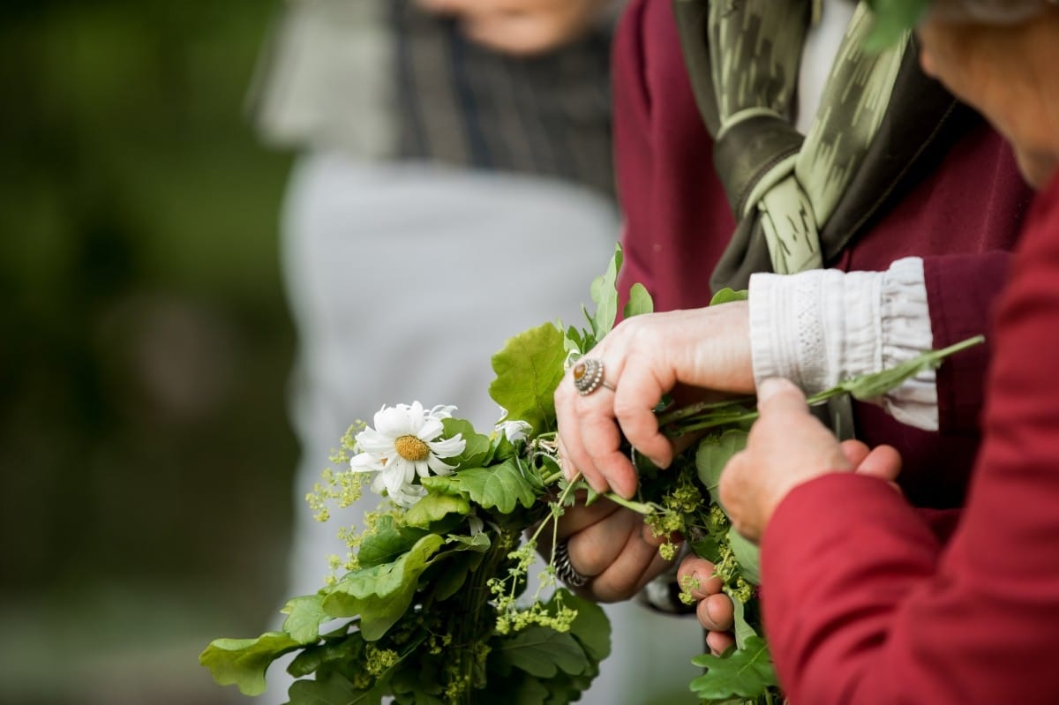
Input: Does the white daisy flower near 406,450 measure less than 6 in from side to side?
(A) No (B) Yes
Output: (B)
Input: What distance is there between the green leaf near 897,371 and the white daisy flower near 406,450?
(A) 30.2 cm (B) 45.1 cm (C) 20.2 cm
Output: (A)
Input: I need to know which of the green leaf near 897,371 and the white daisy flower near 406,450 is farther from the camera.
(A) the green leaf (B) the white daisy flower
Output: (B)
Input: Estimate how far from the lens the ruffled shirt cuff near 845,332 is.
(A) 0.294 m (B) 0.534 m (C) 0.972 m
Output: (C)
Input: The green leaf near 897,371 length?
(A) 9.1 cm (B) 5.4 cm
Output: (A)
